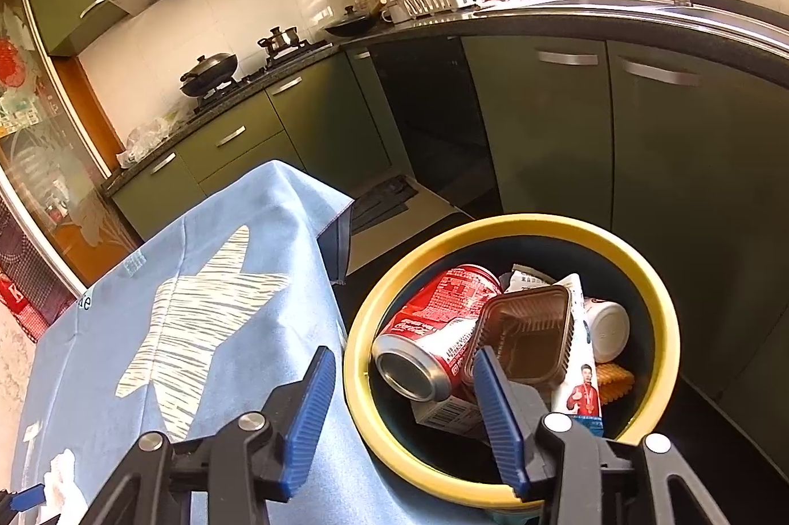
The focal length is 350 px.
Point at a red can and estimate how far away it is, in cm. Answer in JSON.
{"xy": [418, 352], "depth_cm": 21.8}
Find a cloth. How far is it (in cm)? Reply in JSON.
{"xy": [222, 311], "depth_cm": 26.0}
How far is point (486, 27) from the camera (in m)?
0.590
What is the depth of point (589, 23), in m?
0.387
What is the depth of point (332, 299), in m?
0.298
